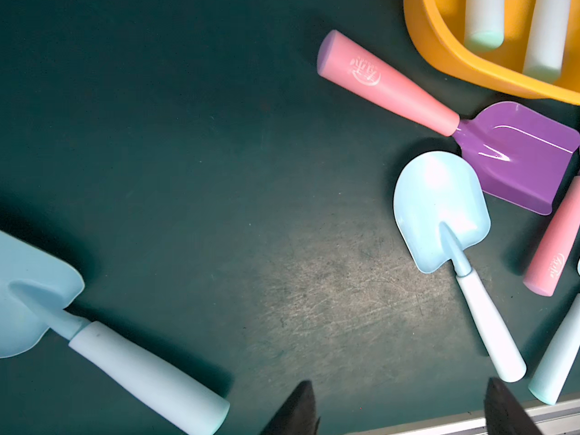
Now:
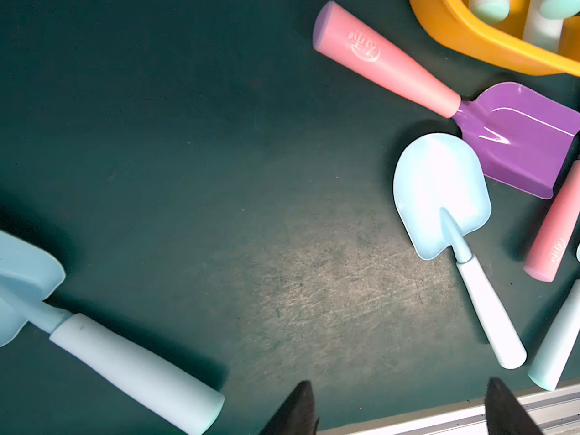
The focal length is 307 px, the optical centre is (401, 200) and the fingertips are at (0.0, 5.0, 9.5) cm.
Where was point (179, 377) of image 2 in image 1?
[188, 383]
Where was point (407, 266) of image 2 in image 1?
[408, 279]
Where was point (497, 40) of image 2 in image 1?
[490, 68]
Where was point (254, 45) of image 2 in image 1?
[262, 70]
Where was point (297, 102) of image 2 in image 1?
[301, 122]
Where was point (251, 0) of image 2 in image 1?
[259, 28]
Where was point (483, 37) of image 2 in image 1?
[476, 69]
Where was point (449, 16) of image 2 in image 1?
[444, 48]
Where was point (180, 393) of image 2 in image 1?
[188, 399]
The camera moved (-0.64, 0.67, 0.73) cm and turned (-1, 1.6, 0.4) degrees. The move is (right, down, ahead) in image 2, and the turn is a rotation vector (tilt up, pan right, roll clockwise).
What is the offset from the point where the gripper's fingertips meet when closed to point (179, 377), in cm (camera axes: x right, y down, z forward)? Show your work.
In image 1: (188, 383)
Lens distortion: small
With the camera's turn undone = (188, 383) rotated by (1, -1.6, -0.4) degrees = (179, 381)
Parallax in y = 381 - 377 = 4 px, too small to triangulate
Estimated depth ~ 19.9 cm
Right of the camera ~ -14.5 cm
Down from the camera ~ 10.7 cm
From the fingertips = (right, down, depth) - fingertips = (-14.5, 10.7, 19.9) - (0.0, 5.0, 9.5) = (-14.5, 5.7, 10.4) cm
Is that point where the fingertips would close? no
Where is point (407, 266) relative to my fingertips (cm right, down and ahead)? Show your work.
In image 1: (408, 279)
Lens distortion: small
With the camera's turn undone = (408, 279) rotated by (1, -1.6, -0.4) degrees = (400, 273)
Parallax in x = 400 - 407 = -7 px, too small to triangulate
Estimated depth ~ 24.9 cm
Right of the camera ~ 0.5 cm
Down from the camera ~ 5.0 cm
From the fingertips = (right, down, depth) - fingertips = (0.5, 5.0, 24.9) - (0.0, 5.0, 9.5) = (0.5, 0.0, 15.4) cm
Is that point where the fingertips would close? no
